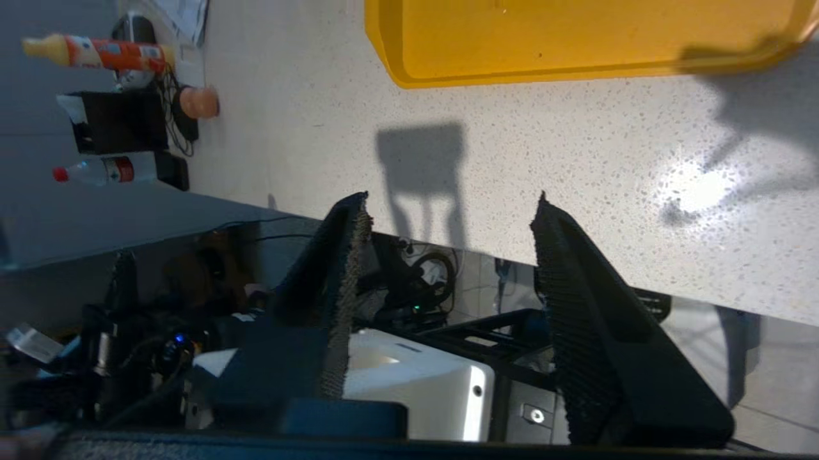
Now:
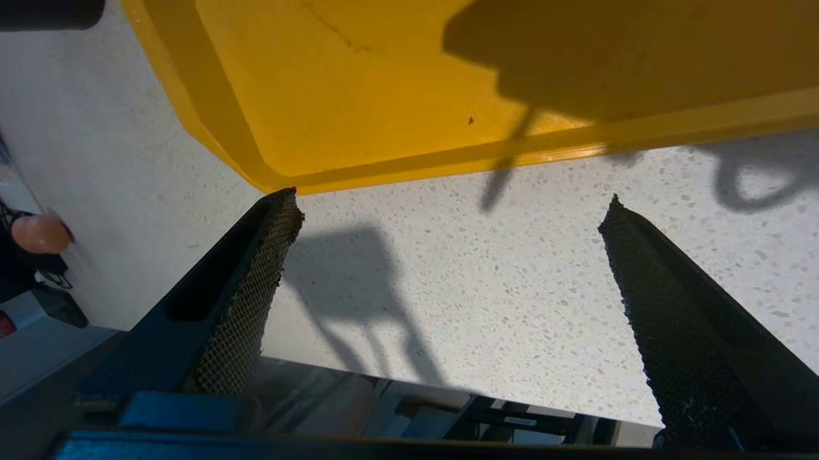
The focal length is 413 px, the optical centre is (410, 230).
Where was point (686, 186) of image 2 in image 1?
[643, 107]
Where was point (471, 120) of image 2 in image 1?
[540, 55]
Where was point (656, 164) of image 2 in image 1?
[630, 93]
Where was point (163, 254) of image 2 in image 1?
[290, 130]
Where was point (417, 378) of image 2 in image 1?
[447, 241]
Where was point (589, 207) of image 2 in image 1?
[590, 116]
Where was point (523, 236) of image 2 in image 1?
[548, 132]
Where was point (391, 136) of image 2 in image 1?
[491, 58]
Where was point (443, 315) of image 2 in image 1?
[483, 187]
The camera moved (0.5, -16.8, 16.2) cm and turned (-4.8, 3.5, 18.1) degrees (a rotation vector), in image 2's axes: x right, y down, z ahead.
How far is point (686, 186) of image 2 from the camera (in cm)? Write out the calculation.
In image 1: (643, 107)
Lens distortion: small
Without the rotation = (643, 107) rotated by (4.8, -3.5, -18.1) degrees = (564, 9)
Disparity in y = 9 - 186 = -177 px
Pixels from centre = 9 - 230 = -221 px
Depth = (focal length * move down - pixels from centre * move ahead) / disparity = (413 * (-16.8) - (-221) * 16.2) / (-177) = (-6938.4 - (-3580.2)) / (-177) = -3358.2 / (-177) = 19.0 cm
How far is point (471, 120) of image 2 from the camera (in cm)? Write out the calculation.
In image 1: (540, 55)
Lens distortion: small
Without the rotation = (540, 55) rotated by (4.8, -3.5, -18.1) degrees = (451, -14)
Disparity in y = -14 - 120 = -134 px
Pixels from centre = -14 - 230 = -244 px
Depth = (focal length * move down - pixels from centre * move ahead) / disparity = (413 * (-16.8) - (-244) * 16.2) / (-134) = (-6938.4 - (-3952.8)) / (-134) = -2985.6 / (-134) = 22.3 cm
